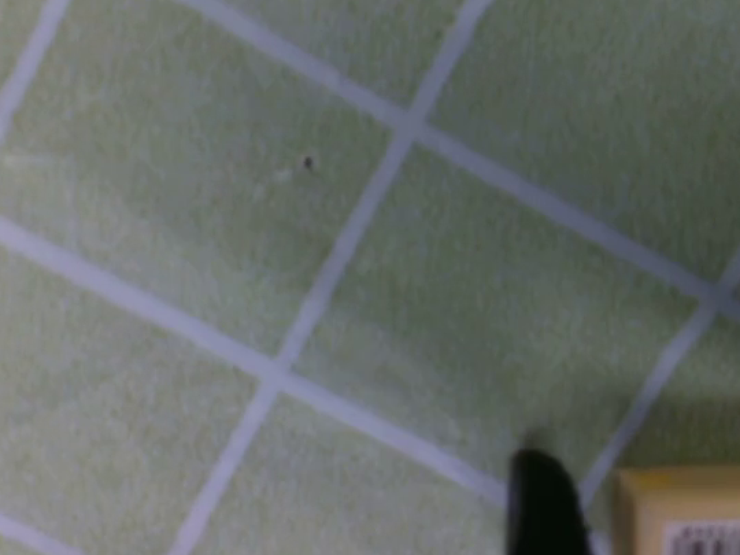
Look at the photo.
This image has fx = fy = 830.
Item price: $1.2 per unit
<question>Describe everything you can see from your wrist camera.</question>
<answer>I see a green, speckled surface marked with a grid of pale lines, with a small dark speck on it. Near the bottom right there is a blurry dark, rounded object, which may be one of my gripper's fingers. Next to it, in the corner, is part of a tan or yellowish box with a white barcode label.</answer>
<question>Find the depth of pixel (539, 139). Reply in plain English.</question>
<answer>The camera is 123 mm from pixel (539, 139).</answer>
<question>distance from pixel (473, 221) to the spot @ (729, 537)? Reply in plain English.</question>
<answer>They're about 58 mm apart.</answer>
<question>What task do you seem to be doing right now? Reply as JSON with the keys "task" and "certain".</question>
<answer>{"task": "possibly reaching for or moving a box with a barcode label", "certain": false}</answer>
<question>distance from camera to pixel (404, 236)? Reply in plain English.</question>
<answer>About 126 mm from the camera.</answer>
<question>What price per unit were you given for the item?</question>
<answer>The price given is $1.2 per unit.</answer>
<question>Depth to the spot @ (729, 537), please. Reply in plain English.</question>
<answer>I'd say 118 mm.</answer>
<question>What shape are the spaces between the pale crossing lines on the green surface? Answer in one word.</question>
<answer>Square</answer>
